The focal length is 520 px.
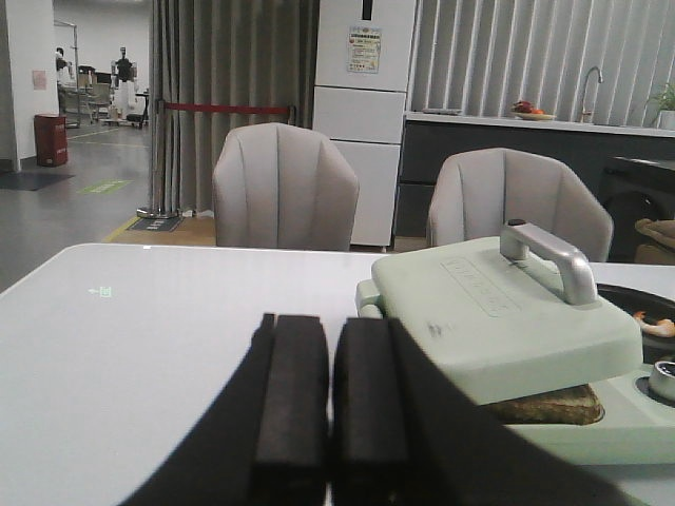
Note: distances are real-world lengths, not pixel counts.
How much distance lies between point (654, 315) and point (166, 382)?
531 millimetres

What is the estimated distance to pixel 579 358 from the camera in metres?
0.363

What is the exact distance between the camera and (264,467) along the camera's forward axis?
0.071 m

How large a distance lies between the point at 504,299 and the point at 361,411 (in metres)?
0.378

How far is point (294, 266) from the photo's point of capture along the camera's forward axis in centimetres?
85.2

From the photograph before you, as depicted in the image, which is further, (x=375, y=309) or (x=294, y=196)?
(x=294, y=196)

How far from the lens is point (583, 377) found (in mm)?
366

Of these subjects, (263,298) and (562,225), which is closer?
(263,298)

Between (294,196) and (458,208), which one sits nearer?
(458,208)

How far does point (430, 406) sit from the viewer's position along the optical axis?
7.7 cm

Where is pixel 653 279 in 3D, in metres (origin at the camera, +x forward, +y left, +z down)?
(0.917, -0.553, 0.088)

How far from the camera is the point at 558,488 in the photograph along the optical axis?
61mm

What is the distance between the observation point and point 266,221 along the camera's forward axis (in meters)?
1.768

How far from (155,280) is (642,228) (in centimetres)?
170.7

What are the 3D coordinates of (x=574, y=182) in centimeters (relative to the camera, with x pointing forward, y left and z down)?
(139.5, -63.1, -12.5)

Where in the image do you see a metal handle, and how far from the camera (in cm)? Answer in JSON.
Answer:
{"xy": [548, 253], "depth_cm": 43.2}

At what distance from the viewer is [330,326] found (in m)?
0.642

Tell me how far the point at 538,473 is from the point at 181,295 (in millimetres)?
682
